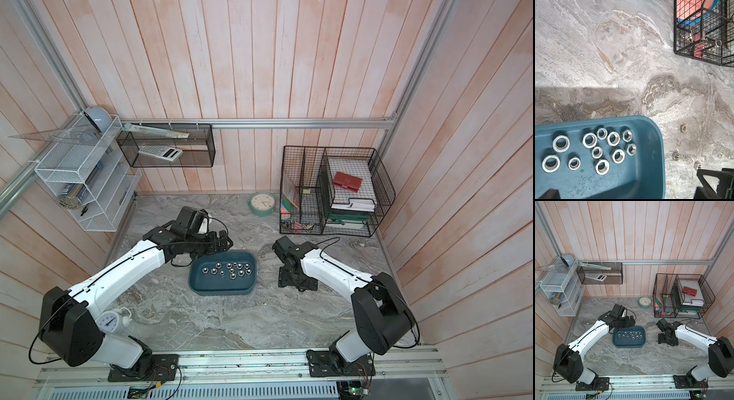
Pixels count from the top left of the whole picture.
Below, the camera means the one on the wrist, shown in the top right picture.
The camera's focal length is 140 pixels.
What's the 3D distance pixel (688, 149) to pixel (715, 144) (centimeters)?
Roughly 11.9 cm.

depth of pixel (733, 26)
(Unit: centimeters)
Roughly 42.7 cm.

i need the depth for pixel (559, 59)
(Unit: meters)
Roughly 0.222 m.

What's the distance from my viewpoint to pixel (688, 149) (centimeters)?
Roughly 35.6 cm.

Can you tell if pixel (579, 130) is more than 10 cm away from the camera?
Yep.

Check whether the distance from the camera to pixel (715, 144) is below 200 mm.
Nope.

